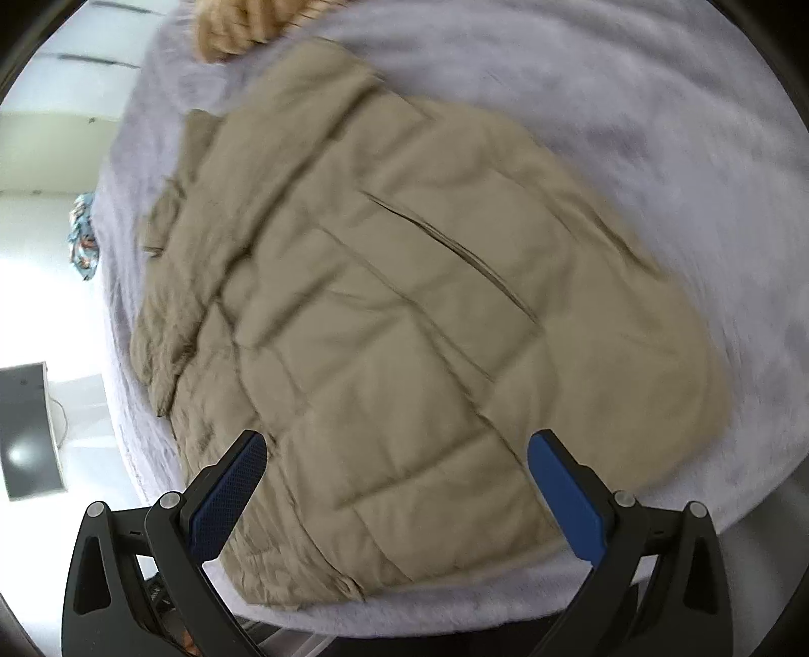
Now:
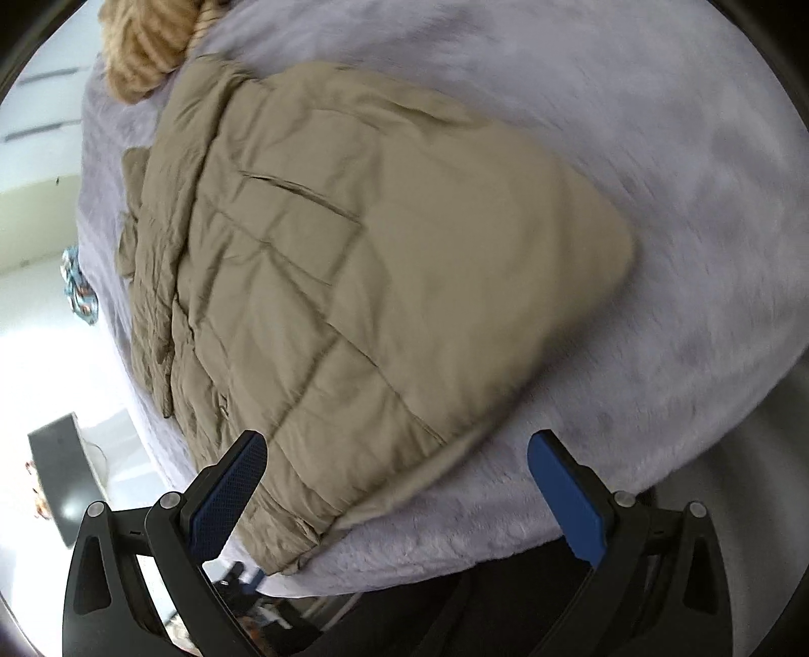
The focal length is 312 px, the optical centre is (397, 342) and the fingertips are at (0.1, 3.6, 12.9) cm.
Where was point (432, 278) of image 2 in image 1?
[604, 403]
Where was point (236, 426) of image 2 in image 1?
[291, 477]
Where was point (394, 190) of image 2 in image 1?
[581, 306]
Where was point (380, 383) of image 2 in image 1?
[520, 480]
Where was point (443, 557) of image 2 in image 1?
[493, 619]
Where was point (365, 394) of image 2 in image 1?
[500, 487]
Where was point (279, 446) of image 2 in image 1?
[359, 514]
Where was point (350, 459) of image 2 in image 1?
[464, 543]
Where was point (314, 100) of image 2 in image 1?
[495, 160]
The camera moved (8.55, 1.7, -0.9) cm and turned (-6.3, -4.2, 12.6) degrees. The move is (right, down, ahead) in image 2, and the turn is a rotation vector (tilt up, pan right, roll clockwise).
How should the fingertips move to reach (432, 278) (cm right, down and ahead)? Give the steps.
Match in image 1: (604, 403)
Lens distortion: too large to triangulate
Depth ≈ 11.3 cm
Right of the camera = (x − centre x) × depth ÷ focal length = (432 − 397) × 11.3 ÷ 312 = 1.3 cm
Down from the camera = (y − centre y) × depth ÷ focal length = (278 − 342) × 11.3 ÷ 312 = -2.3 cm
Offset = (right, down, depth) − fingertips = (1.3, -2.3, 11.3) − (0.1, 3.6, 12.9) = (1.2, -5.9, -1.6) cm
Between the fingers? no
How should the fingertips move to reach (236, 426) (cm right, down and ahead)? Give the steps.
Match in image 1: (291, 477)
Lens distortion: too large to triangulate
Depth ≈ 21.5 cm
Right of the camera ≈ -12.6 cm
Down from the camera ≈ 6.6 cm
Offset = (right, down, depth) − fingertips = (-12.6, 6.6, 21.5) − (0.1, 3.6, 12.9) = (-12.7, 3.0, 8.6) cm
Between the fingers? no
